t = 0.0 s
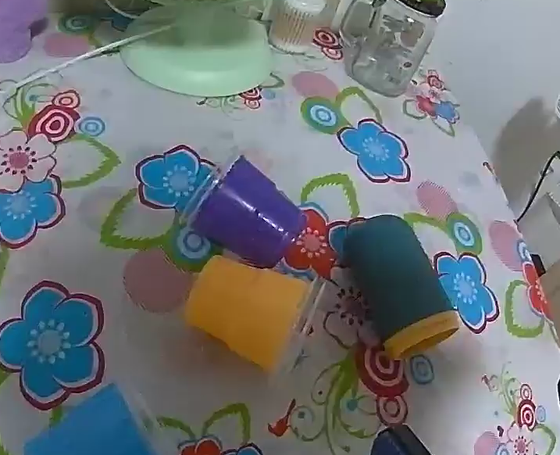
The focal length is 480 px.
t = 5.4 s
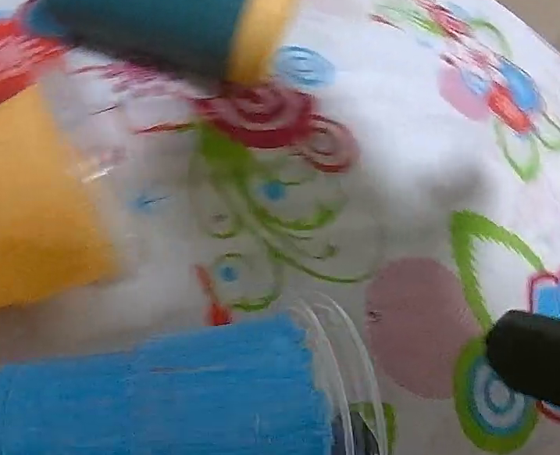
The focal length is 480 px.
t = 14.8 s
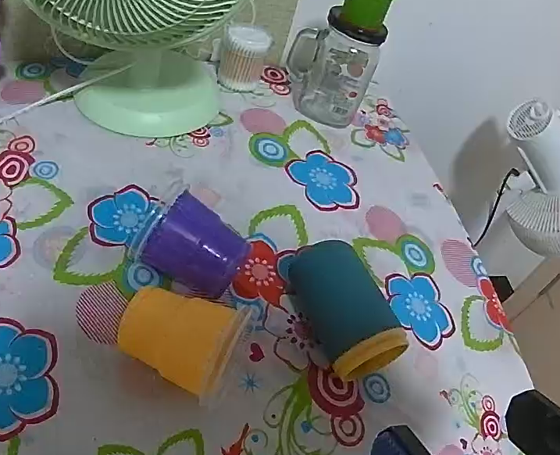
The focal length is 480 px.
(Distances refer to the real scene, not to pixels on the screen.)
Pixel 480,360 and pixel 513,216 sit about 48.3 centimeters from each other.
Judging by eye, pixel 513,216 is 83.1 centimeters from the camera.
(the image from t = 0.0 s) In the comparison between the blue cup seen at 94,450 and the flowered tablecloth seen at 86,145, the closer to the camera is the blue cup.
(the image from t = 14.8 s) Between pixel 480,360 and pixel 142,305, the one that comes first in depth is pixel 142,305.
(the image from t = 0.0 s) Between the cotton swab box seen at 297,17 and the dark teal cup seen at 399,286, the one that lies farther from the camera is the cotton swab box.
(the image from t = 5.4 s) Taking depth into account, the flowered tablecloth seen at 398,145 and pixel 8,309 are 18.7 centimeters apart.
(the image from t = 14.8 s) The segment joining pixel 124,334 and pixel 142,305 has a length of 2.4 centimeters.
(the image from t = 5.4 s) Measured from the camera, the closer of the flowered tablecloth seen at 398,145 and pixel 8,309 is pixel 8,309.
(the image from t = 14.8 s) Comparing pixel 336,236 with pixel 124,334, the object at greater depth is pixel 336,236.
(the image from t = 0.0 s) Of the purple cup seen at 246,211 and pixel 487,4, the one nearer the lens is the purple cup seen at 246,211.
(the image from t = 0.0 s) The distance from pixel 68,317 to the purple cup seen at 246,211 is 15.2 centimeters.
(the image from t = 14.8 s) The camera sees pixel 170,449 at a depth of 30.3 centimeters.
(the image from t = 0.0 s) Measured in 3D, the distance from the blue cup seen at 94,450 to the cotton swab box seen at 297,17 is 50.1 centimeters.
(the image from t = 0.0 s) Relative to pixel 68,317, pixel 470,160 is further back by 24.4 centimeters.
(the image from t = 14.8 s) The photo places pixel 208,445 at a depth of 31.4 centimeters.
